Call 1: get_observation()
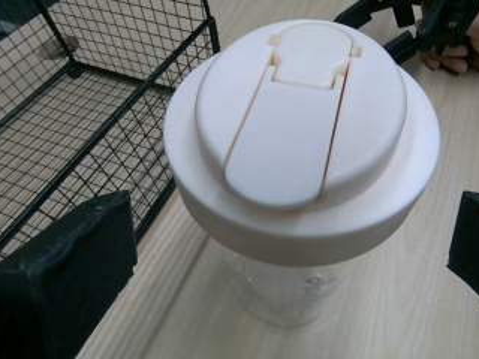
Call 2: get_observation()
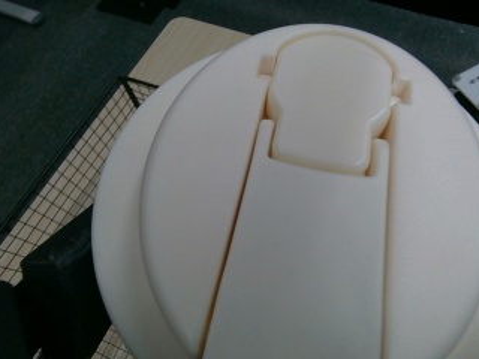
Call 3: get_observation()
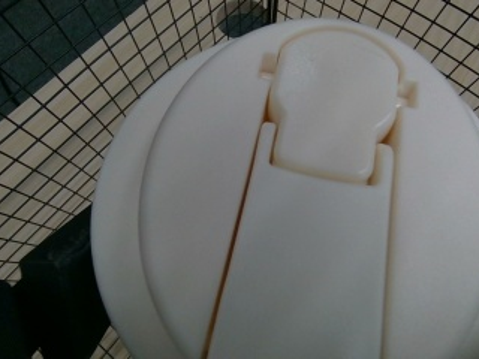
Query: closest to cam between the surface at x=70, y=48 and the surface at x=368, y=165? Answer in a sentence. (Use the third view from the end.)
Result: The nearer to the camera, of the surface at x=70, y=48 and the surface at x=368, y=165, is the surface at x=368, y=165.
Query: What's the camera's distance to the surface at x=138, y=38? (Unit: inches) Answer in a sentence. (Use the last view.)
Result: Along the camera's viewing axis, the surface at x=138, y=38 is 12.1 in out.
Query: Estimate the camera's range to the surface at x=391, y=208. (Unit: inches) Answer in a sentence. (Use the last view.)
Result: The z-distance from the camera to the surface at x=391, y=208 is 2.3 in.
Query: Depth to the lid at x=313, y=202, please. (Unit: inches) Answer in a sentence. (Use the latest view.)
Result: From the lens, the lid at x=313, y=202 is about 2.3 in away.
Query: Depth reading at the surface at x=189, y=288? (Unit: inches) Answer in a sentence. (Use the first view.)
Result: The scene depth at the surface at x=189, y=288 is 9.6 in.
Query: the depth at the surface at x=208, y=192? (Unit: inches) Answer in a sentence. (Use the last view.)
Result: Measured from the camera, the surface at x=208, y=192 is 2.5 in away.
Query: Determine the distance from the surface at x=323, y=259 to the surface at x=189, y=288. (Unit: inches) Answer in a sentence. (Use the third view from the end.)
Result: The Euclidean distance from the surface at x=323, y=259 to the surface at x=189, y=288 measures 7.3 in.
